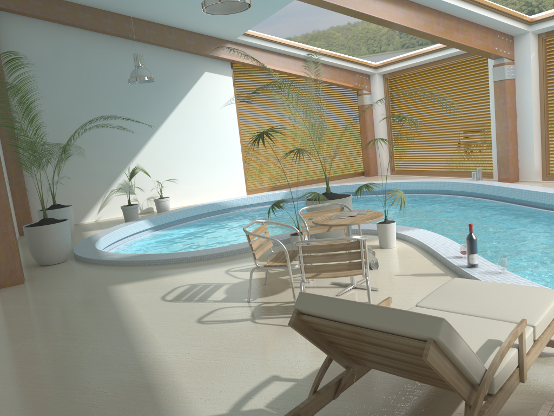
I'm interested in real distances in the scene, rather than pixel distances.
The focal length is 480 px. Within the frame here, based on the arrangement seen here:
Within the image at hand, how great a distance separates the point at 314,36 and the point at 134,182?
1106 cm

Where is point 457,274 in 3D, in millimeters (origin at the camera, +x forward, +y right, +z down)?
(4839, 1825, 668)

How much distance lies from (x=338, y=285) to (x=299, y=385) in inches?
77.3

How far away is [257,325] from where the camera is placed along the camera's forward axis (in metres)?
4.12

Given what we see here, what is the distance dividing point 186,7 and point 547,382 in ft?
32.8

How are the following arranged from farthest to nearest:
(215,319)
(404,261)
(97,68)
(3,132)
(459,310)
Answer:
(97,68) → (3,132) → (404,261) → (215,319) → (459,310)

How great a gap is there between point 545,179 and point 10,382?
33.7 ft

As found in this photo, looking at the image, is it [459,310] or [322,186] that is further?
[322,186]

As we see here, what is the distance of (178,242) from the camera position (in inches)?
371

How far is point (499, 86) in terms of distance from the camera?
10.2m

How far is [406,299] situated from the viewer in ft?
14.2

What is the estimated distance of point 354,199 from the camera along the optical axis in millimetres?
12332

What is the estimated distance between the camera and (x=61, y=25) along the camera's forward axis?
438 inches

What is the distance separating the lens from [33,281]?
656 cm

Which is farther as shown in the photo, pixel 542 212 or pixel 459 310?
pixel 542 212

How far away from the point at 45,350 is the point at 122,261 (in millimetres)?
2793

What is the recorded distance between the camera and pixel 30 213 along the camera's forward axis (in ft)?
36.3

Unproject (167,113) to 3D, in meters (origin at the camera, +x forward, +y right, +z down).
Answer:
(12.33, -2.81, -2.43)

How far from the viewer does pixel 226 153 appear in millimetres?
13110

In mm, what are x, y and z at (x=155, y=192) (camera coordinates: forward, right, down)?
(12376, -3133, -398)

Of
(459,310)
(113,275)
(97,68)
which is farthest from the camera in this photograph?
(97,68)

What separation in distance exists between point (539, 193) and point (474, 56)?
4.27 metres

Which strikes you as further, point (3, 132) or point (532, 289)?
point (3, 132)
